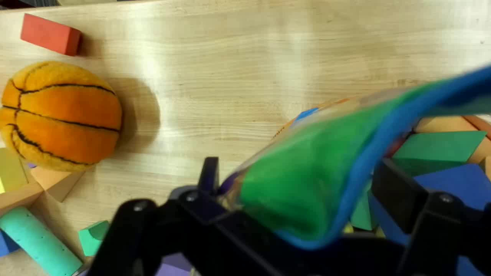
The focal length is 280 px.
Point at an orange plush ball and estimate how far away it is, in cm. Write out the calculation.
Pixel: (61, 115)
Endpoints: (51, 169), (71, 64)
Size in the image = √((71 − 51)² + (169 − 64)²) = 107 px
True size ≈ 12.2 cm
Depth = focal length × true size ÷ size in the image = 280 × 12.2 ÷ 107 = 31.9 cm
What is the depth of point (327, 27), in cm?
30.1
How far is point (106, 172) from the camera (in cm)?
40.2
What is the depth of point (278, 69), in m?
0.32
